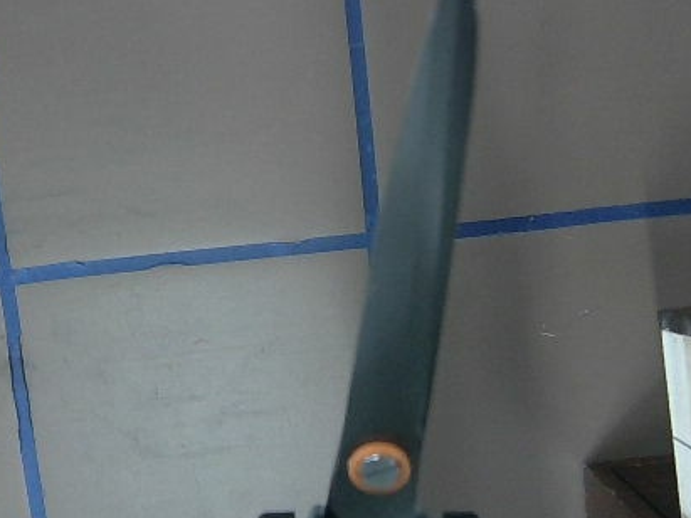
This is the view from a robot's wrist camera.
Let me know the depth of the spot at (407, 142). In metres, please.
approx. 0.127 m
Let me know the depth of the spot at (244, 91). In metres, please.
approx. 0.494 m
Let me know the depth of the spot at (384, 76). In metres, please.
approx. 0.494 m
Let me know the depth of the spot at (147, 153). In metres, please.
approx. 0.496 m
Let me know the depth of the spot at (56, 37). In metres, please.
approx. 0.489 m
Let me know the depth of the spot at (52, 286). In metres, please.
approx. 0.501 m
